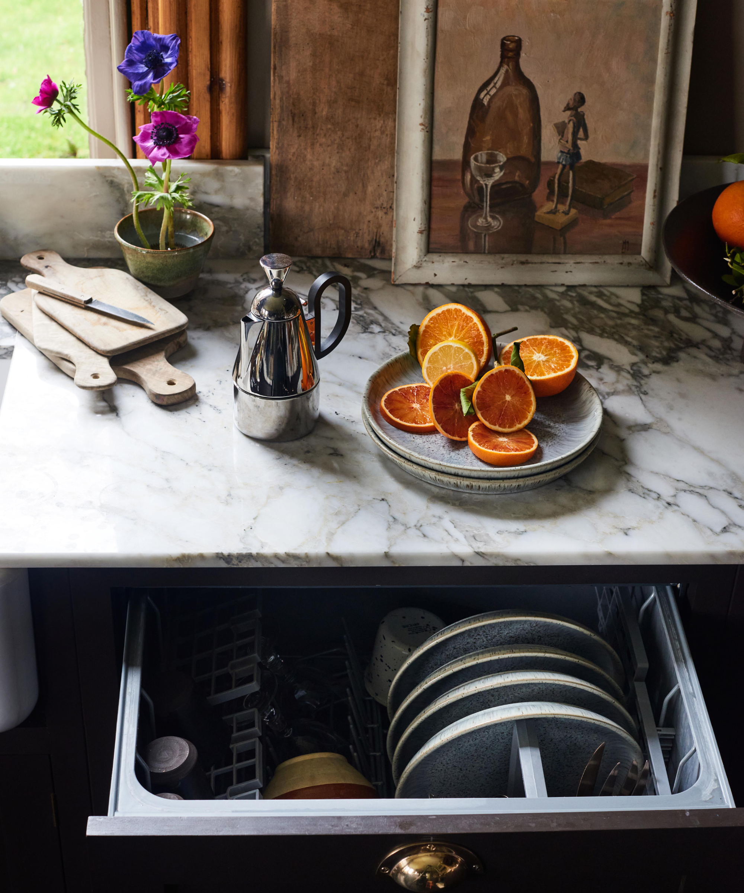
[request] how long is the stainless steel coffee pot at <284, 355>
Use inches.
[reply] Around 8.0 in, longest side.
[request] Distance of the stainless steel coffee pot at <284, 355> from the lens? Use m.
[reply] 1.470 m, roughly.
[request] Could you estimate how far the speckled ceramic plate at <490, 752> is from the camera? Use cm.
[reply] It's roughly 144.0 cm from the lens.
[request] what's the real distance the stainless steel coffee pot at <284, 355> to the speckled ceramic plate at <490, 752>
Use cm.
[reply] About 48.6 cm, straight-line.
